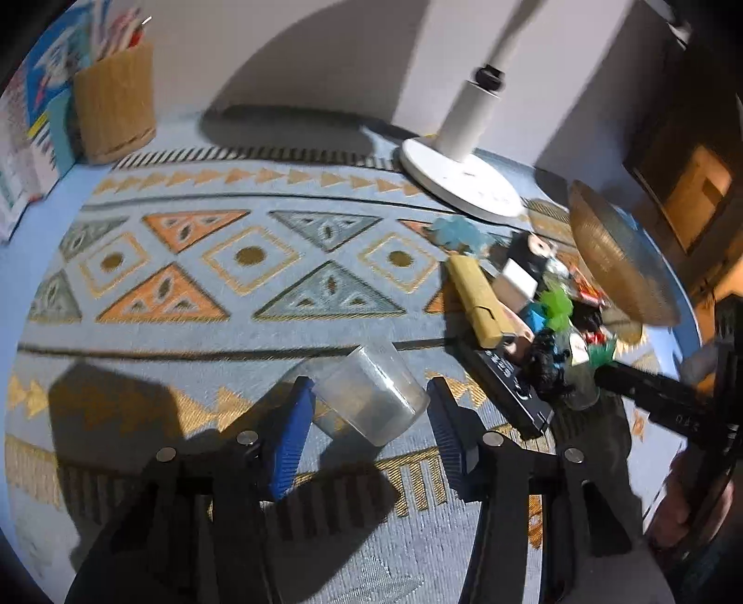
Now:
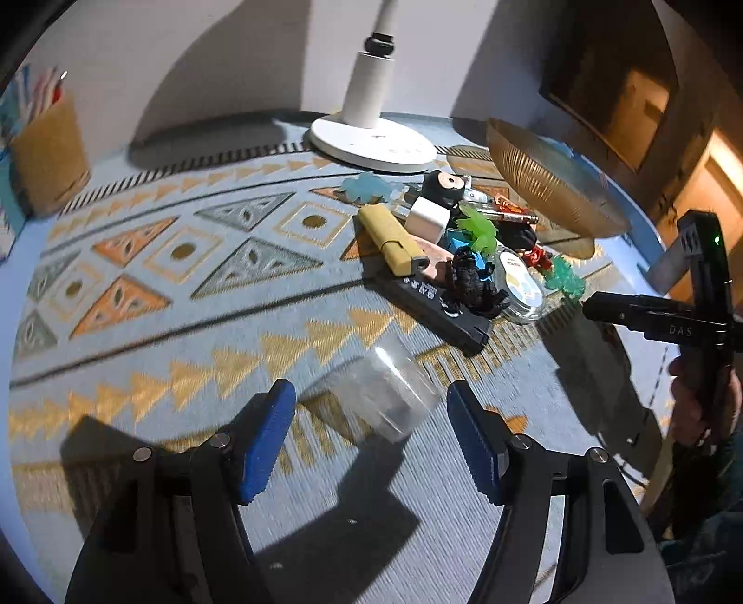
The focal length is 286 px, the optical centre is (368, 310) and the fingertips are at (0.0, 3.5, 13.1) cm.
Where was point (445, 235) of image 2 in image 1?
[526, 306]
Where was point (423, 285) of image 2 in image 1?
[502, 361]
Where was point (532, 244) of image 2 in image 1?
[597, 328]
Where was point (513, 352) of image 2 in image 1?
[560, 439]
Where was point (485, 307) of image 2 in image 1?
[553, 395]
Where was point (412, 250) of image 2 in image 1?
[502, 323]
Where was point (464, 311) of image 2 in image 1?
[533, 394]
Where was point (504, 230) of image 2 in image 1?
[577, 310]
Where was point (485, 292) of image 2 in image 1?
[557, 381]
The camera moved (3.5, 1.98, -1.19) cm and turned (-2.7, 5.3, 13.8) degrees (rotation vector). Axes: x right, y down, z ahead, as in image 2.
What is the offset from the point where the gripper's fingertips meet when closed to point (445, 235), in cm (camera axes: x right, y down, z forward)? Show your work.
In image 1: (526, 306)
Lens distortion: too large to triangulate
Depth ≈ 22.1 cm
Right of the camera ≈ 6.3 cm
Down from the camera ≈ -6.1 cm
From the fingertips = (right, down, depth) - fingertips = (6.3, -6.1, 22.1) - (0.0, 3.5, 13.1) = (6.3, -9.6, 9.0) cm
Would closing now pinch that exact spot? no
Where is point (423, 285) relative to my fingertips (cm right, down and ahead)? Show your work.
In image 1: (502, 361)
Lens distortion: too large to triangulate
Depth ≈ 17.4 cm
Right of the camera = (x - centre x) · depth / focal length = (423 - 368) · 17.4 / 286 = 3.3 cm
Down from the camera = (y - centre y) · depth / focal length = (285 - 310) · 17.4 / 286 = -1.5 cm
From the fingertips = (right, down, depth) - fingertips = (3.3, -1.5, 17.4) - (0.0, 3.5, 13.1) = (3.3, -5.0, 4.3) cm
Would closing now pinch that exact spot? no
